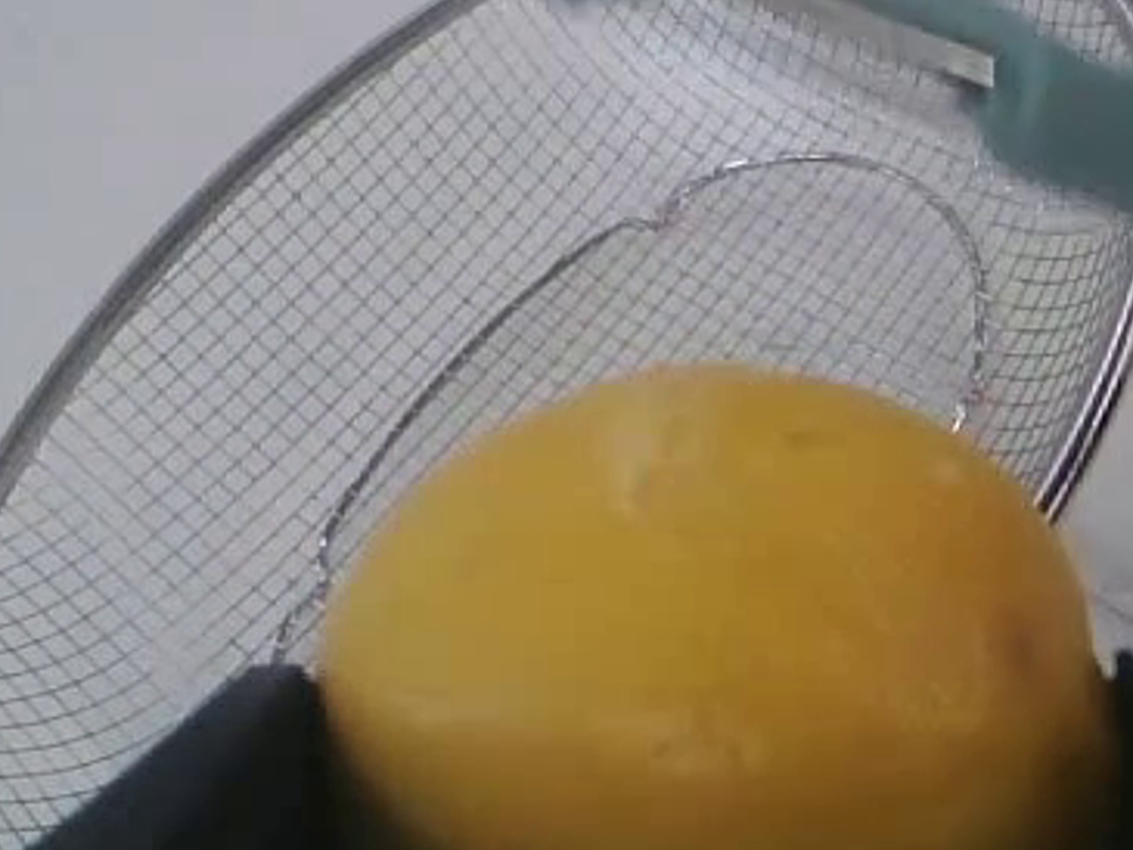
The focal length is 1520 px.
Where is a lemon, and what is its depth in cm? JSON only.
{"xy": [715, 730], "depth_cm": 9.4}
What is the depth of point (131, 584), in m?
0.368
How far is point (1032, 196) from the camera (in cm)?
37.7
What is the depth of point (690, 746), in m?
0.094
